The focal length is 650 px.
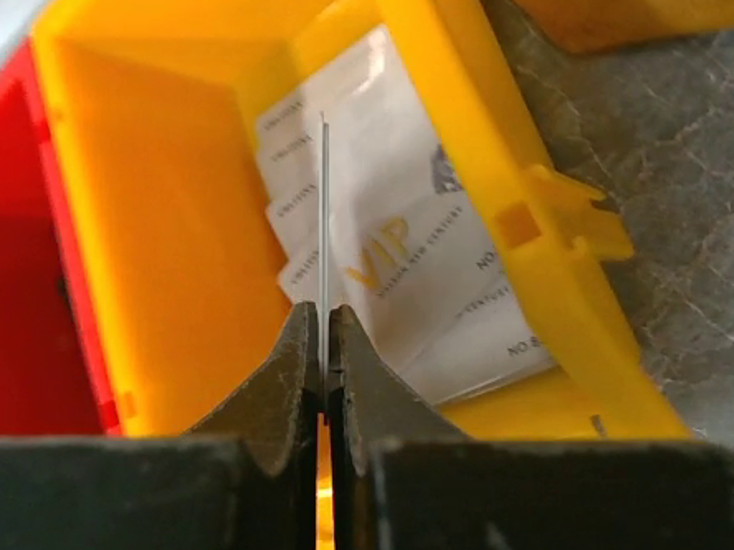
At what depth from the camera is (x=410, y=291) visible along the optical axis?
0.200 m

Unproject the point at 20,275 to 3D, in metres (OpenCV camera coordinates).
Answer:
(-0.155, 0.000, 0.281)

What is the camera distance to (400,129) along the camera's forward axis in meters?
0.204

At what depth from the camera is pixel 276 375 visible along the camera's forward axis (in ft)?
0.333

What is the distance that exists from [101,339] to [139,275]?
0.068ft

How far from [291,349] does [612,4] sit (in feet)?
0.394

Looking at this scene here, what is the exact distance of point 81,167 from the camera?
18.2 cm

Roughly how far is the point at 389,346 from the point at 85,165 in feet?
0.347

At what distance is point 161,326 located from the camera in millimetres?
181

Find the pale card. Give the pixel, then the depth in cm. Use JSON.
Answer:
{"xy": [323, 212], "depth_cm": 21.9}

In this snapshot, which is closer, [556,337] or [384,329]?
[556,337]

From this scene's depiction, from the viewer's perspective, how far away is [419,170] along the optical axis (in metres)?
0.200

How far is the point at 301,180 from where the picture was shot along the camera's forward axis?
0.227 metres

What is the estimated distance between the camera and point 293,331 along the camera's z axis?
0.126 m

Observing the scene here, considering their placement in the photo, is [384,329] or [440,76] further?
[384,329]

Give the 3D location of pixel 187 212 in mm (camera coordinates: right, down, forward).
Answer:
(-58, -20, 207)

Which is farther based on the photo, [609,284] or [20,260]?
[20,260]
